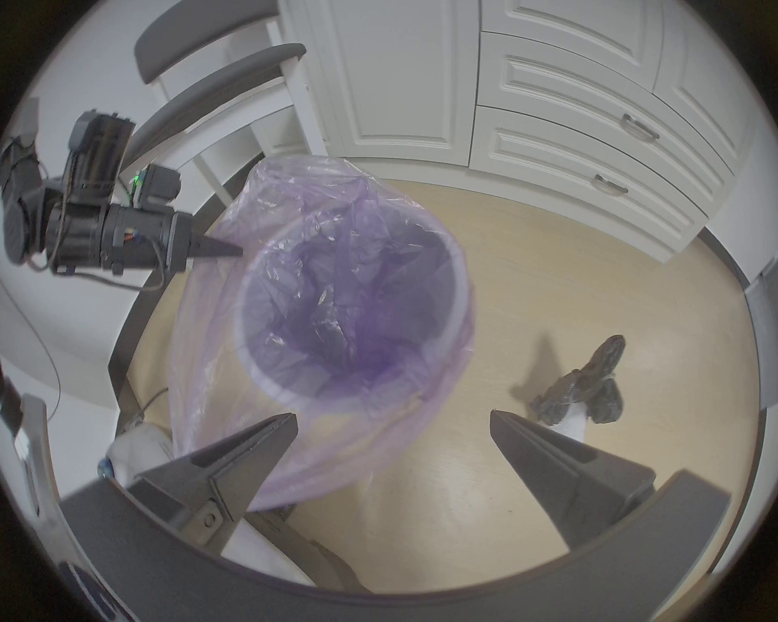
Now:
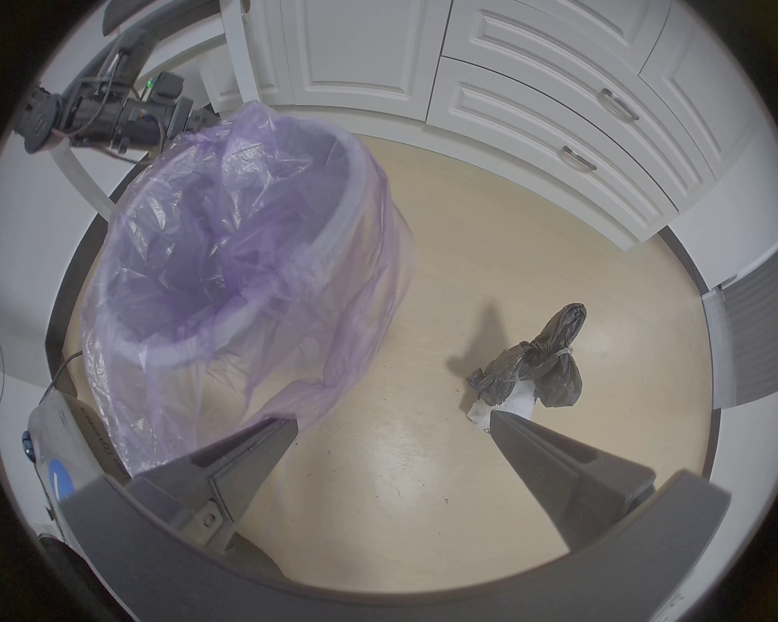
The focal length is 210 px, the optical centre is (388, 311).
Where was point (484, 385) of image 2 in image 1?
[544, 408]
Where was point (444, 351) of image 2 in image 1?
[507, 380]
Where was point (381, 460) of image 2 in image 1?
[455, 477]
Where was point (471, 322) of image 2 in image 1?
[529, 354]
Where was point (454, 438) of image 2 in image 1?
hidden
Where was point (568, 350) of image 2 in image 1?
[611, 375]
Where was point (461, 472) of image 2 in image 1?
[523, 486]
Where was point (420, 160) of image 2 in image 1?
[467, 203]
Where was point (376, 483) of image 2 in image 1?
[450, 497]
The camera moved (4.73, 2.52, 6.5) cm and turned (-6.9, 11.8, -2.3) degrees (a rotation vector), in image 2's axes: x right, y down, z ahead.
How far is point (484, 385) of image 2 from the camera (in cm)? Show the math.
In image 1: (544, 408)
Lens distortion: too large to triangulate
Estimated depth ≈ 24.3 cm
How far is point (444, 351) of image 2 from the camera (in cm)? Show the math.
In image 1: (507, 380)
Lens distortion: too large to triangulate
Estimated depth ≈ 32.4 cm
